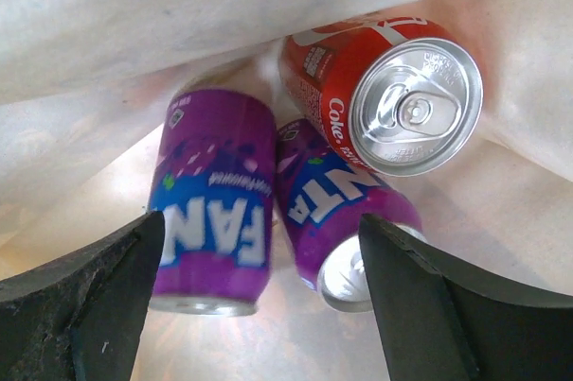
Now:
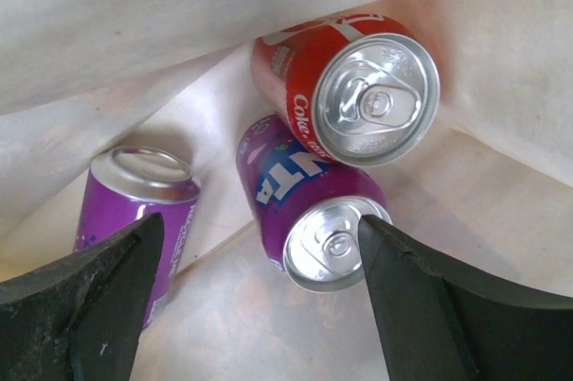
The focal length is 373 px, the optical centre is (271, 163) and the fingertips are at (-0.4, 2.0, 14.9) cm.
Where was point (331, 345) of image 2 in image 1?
[350, 357]
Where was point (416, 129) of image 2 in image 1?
[454, 139]
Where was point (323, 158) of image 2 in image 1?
[356, 165]
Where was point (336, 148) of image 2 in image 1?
[371, 156]
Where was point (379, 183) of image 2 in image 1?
[405, 193]
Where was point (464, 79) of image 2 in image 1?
[511, 88]
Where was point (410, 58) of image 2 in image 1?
[453, 64]
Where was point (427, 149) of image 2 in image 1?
[459, 161]
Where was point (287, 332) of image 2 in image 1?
[305, 340]
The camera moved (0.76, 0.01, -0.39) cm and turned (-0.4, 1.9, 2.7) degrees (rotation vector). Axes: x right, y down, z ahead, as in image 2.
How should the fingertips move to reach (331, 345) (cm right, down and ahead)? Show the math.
Same point in image 1: (350, 357)
Lens distortion: small
Without the rotation = (350, 357) rotated by (0.4, -1.9, -2.7) degrees = (346, 349)
Parallax in x = 346 − 331 = 15 px
Pixels from centre = 346 − 271 = 75 px
Depth = (focal length × move right − pixels from centre × move ahead) ÷ parallax = (373 × 0.76 − 75 × (-0.39)) ÷ 15 = (283.48 − (-29.25)) ÷ 15 = 312.73 ÷ 15 = 20.8 cm
Right of the camera ≈ 3.3 cm
Down from the camera ≈ 10.3 cm
Offset = (right, down, depth) − fingertips = (3.3, 10.3, 20.8) − (-0.4, 2.0, 14.9) = (3.7, 8.3, 5.9) cm
Between the fingers? no
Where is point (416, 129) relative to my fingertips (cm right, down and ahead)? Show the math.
Same point in image 1: (454, 139)
Lens distortion: small
Without the rotation = (454, 139) rotated by (0.4, -1.9, -2.7) degrees = (438, 129)
Parallax in x = 438 − 416 = 22 px
Pixels from centre = 438 − 271 = 167 px
Depth = (focal length × move right − pixels from centre × move ahead) ÷ parallax = (373 × 0.76 − 167 × (-0.39)) ÷ 22 = (283.48 − (-65.13)) ÷ 22 = 348.61 ÷ 22 = 15.8 cm
Right of the camera = (x − centre x) × depth ÷ focal length = (416 − 271) × 15.8 ÷ 373 = 6.1 cm
Down from the camera = (y − centre y) × depth ÷ focal length = (129 − 163) × 15.8 ÷ 373 = -1.4 cm
Offset = (right, down, depth) − fingertips = (6.1, -1.4, 15.8) − (-0.4, 2.0, 14.9) = (6.5, -3.4, 0.9) cm
Between the fingers? no
